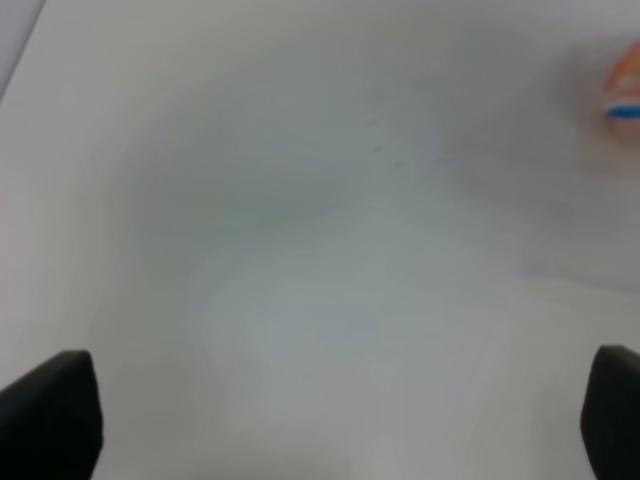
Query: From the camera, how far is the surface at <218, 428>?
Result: About 0.321 meters from the camera.
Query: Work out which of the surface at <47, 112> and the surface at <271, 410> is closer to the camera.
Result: The surface at <271, 410>, by the look of it.
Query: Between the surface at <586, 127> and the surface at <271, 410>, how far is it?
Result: It comes to 0.278 meters.
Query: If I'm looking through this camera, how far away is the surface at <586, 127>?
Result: It's 0.411 meters away.
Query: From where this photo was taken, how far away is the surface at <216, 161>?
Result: It's about 0.409 meters away.
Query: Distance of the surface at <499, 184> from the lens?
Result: Depth: 0.392 meters.
